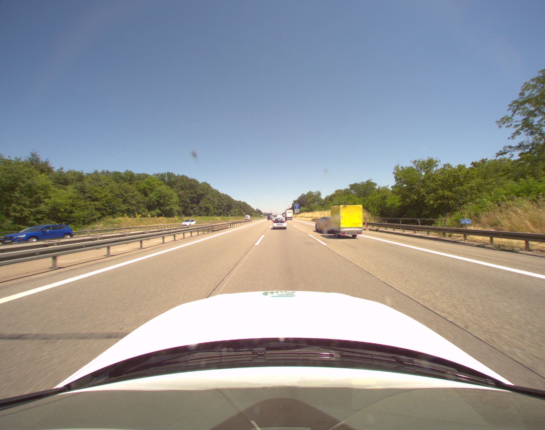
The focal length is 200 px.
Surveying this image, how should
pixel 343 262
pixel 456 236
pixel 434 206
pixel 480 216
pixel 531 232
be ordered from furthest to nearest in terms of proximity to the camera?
pixel 434 206
pixel 480 216
pixel 456 236
pixel 531 232
pixel 343 262

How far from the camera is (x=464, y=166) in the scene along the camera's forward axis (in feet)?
104

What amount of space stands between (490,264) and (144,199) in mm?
79443

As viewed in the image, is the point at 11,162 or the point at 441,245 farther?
the point at 11,162

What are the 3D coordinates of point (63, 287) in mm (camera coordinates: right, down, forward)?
(-4732, 1618, 4538)

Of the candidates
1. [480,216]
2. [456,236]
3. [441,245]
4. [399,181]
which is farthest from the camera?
[399,181]

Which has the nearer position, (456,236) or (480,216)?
(456,236)

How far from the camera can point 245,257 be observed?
771 centimetres

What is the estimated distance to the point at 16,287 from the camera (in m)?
4.58

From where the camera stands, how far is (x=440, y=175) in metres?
32.5

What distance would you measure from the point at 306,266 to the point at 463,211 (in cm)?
1548

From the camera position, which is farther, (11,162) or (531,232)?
(11,162)

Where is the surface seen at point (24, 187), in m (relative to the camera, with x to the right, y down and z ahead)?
(-42.20, -4.36, 34.23)

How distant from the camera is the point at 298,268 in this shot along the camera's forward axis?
5935 mm

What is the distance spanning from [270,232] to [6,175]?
1715 inches

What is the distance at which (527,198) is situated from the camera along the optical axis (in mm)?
11929

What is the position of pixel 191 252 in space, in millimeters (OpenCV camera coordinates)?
(-3715, 1665, 8885)

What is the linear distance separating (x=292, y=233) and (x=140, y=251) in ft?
37.4

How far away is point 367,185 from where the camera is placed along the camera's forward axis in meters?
56.0

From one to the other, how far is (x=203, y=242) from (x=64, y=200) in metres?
45.6

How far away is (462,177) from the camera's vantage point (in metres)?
32.0

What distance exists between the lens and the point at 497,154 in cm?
2048

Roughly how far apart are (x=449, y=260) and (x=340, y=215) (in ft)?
22.5
